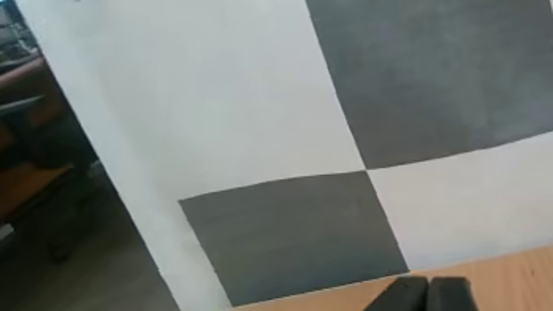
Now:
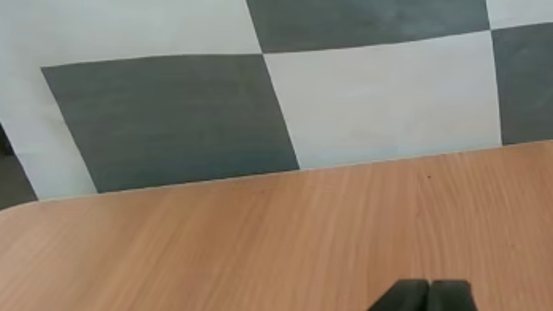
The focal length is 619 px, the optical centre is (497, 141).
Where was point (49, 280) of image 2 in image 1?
out of view
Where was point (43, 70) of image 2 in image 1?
[180, 202]
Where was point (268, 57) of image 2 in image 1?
[372, 173]
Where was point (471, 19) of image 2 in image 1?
out of view
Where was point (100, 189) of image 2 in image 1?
[234, 303]
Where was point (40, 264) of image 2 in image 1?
out of view
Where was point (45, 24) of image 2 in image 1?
[179, 164]
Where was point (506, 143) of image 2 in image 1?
out of view
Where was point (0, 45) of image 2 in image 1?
[145, 185]
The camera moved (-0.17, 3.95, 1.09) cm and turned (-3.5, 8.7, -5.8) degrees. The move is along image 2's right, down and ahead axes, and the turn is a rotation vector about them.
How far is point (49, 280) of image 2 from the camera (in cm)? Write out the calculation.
Same point in image 1: out of view, so can't triangulate
Depth ~ 36.8 cm
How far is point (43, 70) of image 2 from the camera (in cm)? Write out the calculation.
Same point in image 1: (180, 202)
Lens distortion: too large to triangulate
Depth ~ 41.6 cm
